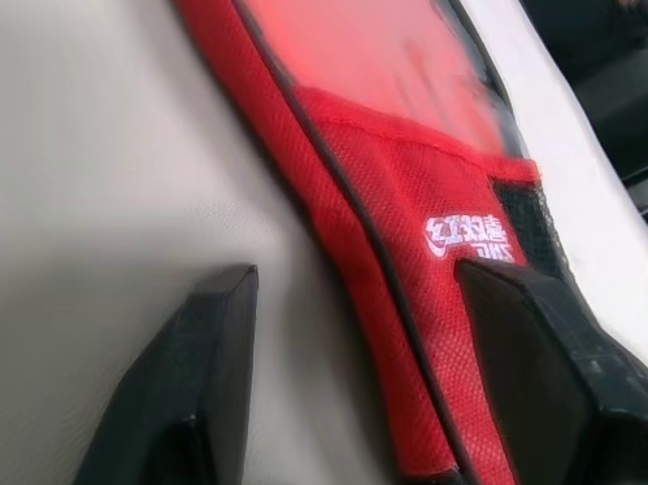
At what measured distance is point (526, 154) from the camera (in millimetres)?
213

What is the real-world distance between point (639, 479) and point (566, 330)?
0.064 ft

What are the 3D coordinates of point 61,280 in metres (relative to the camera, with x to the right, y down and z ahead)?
(-0.042, 0.006, 0.080)

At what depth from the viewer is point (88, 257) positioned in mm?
85

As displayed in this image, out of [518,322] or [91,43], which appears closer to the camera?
[518,322]

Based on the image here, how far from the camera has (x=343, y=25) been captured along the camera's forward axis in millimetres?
164

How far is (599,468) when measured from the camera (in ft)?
0.222

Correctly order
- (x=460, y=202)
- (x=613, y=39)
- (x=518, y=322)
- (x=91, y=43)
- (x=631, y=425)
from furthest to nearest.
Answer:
(x=613, y=39) > (x=460, y=202) > (x=91, y=43) > (x=518, y=322) > (x=631, y=425)

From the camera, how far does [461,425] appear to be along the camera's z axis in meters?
0.106

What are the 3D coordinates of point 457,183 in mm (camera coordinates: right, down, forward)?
(39, -17, 151)

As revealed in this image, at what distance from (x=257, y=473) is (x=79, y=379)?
3.5 cm

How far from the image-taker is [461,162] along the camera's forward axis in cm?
16.3

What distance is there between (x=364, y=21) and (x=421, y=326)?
4.62 inches

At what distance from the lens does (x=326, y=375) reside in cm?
11.1

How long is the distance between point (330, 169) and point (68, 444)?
0.243 feet

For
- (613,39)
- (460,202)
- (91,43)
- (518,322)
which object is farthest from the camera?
(613,39)

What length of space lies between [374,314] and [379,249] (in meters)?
0.014

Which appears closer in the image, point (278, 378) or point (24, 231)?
point (24, 231)

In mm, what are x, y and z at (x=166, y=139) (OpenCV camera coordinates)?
(-33, -22, 107)

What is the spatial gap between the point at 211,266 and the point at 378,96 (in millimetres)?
83

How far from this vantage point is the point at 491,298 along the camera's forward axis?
100mm

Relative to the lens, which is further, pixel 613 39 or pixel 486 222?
pixel 613 39

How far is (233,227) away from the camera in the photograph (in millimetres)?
110
